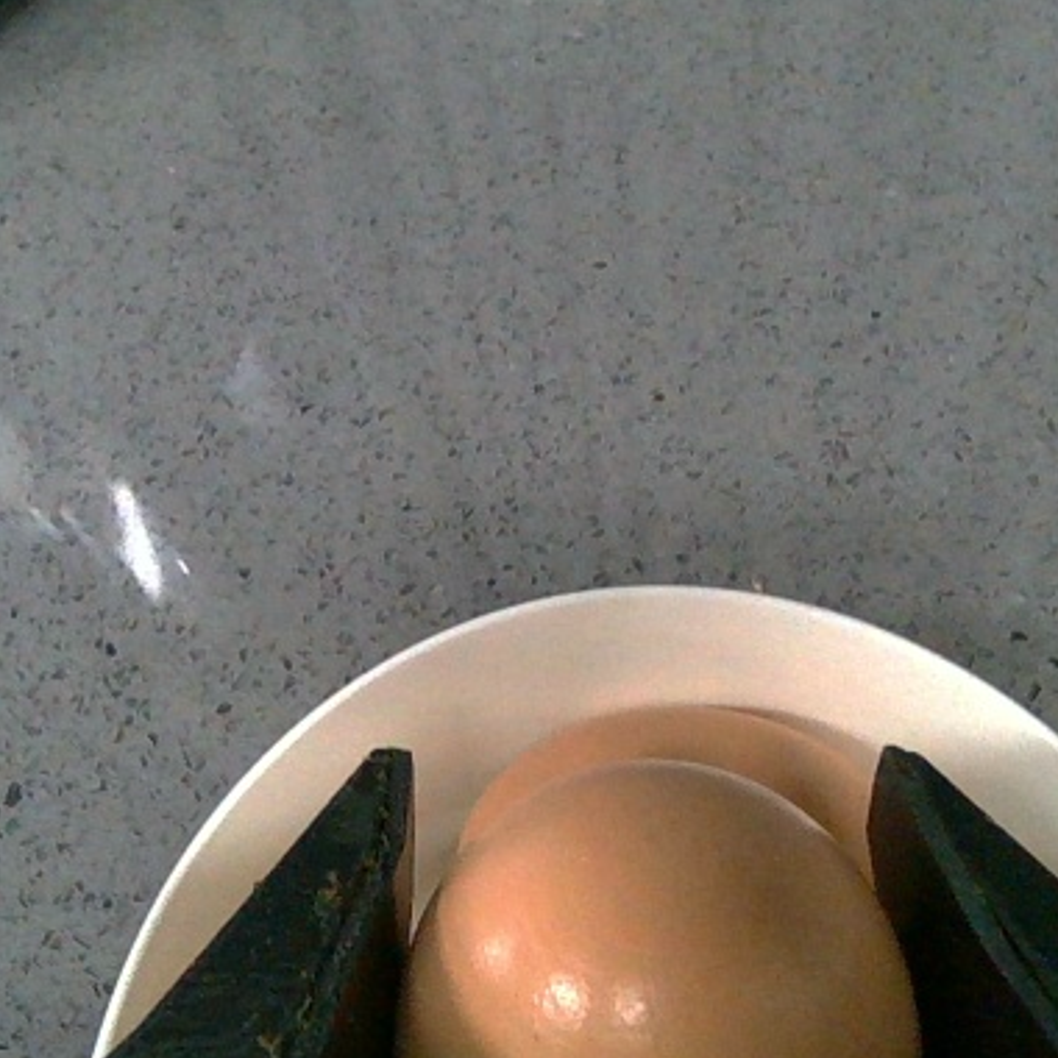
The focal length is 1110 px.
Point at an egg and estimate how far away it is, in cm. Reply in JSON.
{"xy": [655, 1000], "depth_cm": 7.2}
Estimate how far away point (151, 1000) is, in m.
0.12
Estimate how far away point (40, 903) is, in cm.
17.2
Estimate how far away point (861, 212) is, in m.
0.25
